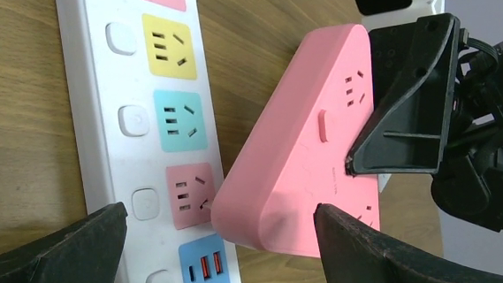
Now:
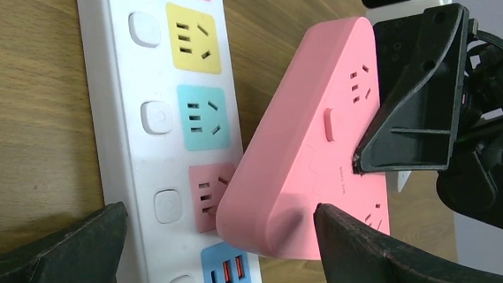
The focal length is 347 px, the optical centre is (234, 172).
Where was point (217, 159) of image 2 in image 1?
[193, 160]
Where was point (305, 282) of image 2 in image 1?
[287, 280]
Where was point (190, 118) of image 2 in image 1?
[167, 121]
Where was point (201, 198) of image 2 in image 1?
[179, 197]
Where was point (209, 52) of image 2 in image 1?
[184, 59]
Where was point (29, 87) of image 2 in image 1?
[12, 93]
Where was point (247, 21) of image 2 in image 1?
[225, 30]
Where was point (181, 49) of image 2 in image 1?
[157, 56]
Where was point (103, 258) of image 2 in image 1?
on the gripper
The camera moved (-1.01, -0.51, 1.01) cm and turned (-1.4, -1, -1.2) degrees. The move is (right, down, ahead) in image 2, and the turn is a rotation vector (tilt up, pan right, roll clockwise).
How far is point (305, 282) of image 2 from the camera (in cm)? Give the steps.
Same point in image 1: (287, 280)
Lens distortion: small
With the camera's turn undone = (287, 280) rotated by (1.4, 1, 1.2) degrees = (291, 272)
Parallax in x = 291 - 305 = -14 px
Pixels from centre = 291 - 234 = 57 px
Depth = (focal length × move right - pixels from centre × move ahead) / parallax = (347 × (-1.01) - 57 × 1.01) / (-14) = (-350.47 - 57.57) / (-14) = -408.04 / (-14) = 29.1 cm
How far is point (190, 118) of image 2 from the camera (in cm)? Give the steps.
Same point in image 1: (167, 121)
Lens distortion: small
With the camera's turn undone = (167, 121) rotated by (1.4, 1, 1.2) degrees = (174, 111)
Parallax in x = 174 - 190 = -16 px
Pixels from centre = 174 - 234 = -60 px
Depth = (focal length × move right - pixels from centre × move ahead) / parallax = (347 × (-1.01) - (-60) × 1.01) / (-16) = (-350.47 - (-60.6)) / (-16) = -289.87 / (-16) = 18.1 cm
